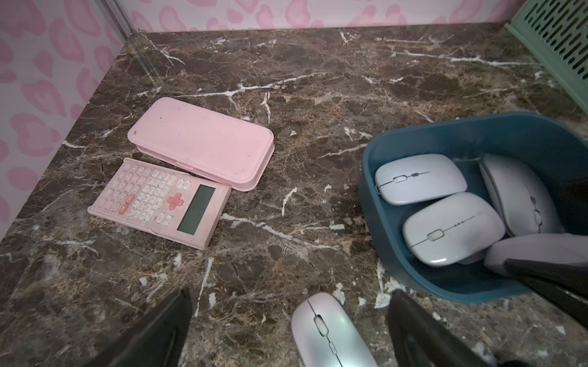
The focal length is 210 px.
The separation between the fingertips and the pink calculator at (161, 200) measures 8.9 in.
Only counting the approach direction, the flat pink case at (203, 142) is forward of the fingertip plane by 8.3 in.
Relative to the gripper, the flat pink case at (203, 142) is on the left.
